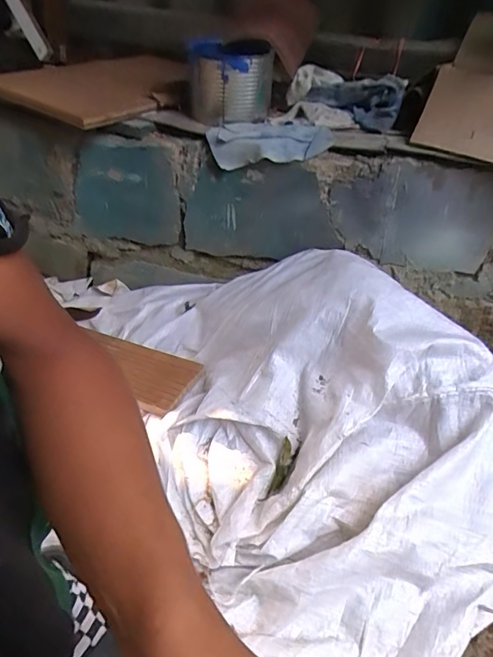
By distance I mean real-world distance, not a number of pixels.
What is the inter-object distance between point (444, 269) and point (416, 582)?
1.698 feet

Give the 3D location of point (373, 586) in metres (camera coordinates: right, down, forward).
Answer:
(0.148, 0.301, 0.527)

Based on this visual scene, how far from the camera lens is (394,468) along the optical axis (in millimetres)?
602

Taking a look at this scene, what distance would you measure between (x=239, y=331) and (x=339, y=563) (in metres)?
0.379

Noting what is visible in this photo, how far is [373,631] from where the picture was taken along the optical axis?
505 mm

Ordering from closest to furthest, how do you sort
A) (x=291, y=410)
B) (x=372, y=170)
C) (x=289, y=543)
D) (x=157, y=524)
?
1. (x=157, y=524)
2. (x=289, y=543)
3. (x=291, y=410)
4. (x=372, y=170)

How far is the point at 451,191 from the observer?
0.736 meters

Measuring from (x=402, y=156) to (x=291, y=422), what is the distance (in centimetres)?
45.8

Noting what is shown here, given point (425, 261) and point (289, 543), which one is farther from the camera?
point (425, 261)

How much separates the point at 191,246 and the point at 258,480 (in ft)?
1.578

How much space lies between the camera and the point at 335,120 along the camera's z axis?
0.784 metres

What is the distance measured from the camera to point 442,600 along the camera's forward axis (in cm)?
52.4

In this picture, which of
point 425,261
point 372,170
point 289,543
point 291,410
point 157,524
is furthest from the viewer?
point 425,261

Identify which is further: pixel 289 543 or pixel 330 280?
pixel 330 280

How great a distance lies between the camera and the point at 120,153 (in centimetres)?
81.2

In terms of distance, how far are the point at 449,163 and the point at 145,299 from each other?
1.978ft

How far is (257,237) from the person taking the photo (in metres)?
0.849

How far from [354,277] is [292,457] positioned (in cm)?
28.2

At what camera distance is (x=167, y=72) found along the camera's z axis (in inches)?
36.43

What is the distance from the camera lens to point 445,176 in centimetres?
72.7

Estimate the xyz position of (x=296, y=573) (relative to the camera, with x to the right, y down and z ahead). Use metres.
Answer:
(0.056, 0.277, 0.511)

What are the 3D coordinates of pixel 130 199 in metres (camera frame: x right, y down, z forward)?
(-0.222, -0.247, 0.866)

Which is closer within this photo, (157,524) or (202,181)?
(157,524)
